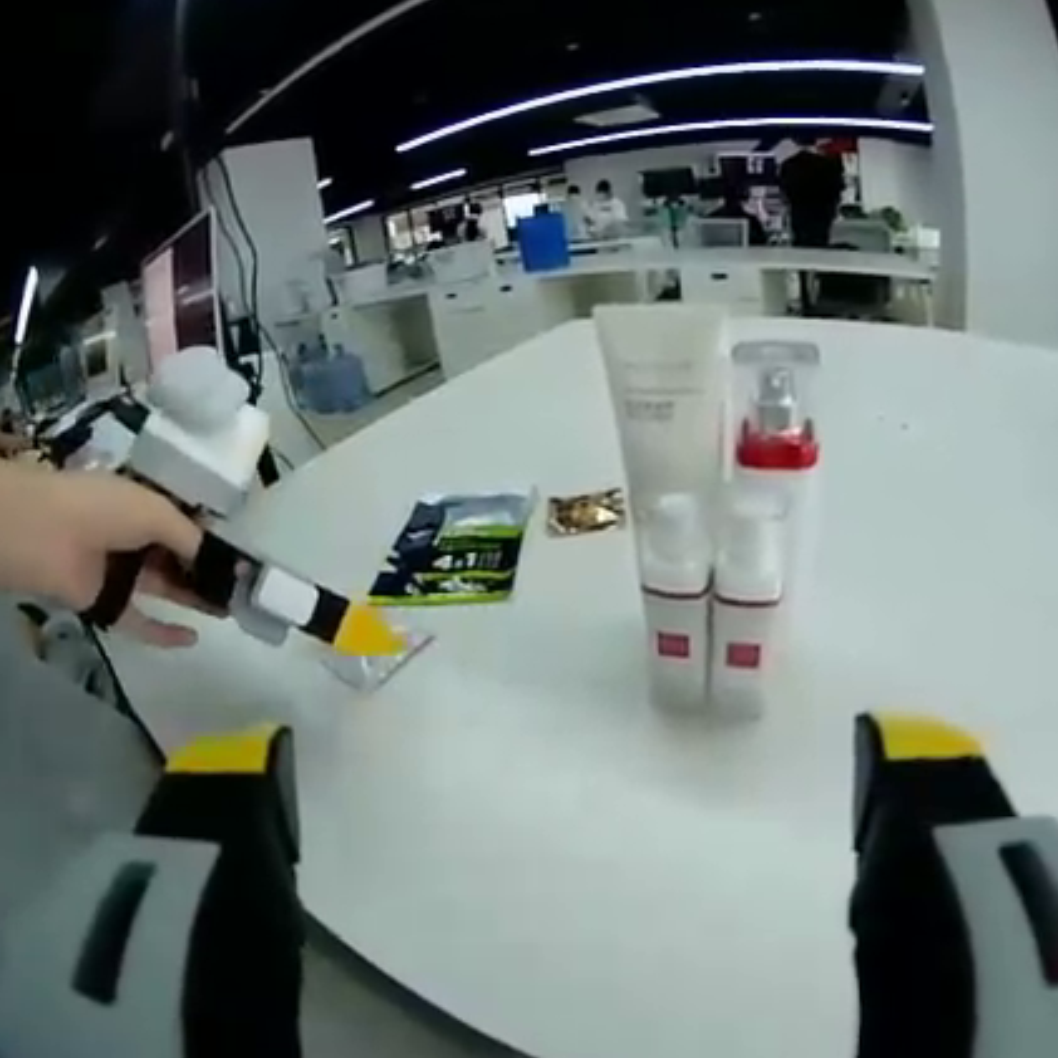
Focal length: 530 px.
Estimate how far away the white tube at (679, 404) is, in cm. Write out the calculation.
True size ≈ 4.8 cm
Edge pixels: (615, 407), (723, 403)
Size in pixels = √((723 − 615)² + (407 − 403)²) = 108 px
Distance = focal length × true size ÷ size in pixels = 530 × 4.8 ÷ 108 = 23.6 cm
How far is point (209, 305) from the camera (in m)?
0.521
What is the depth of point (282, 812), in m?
0.074
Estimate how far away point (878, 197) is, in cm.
425.2
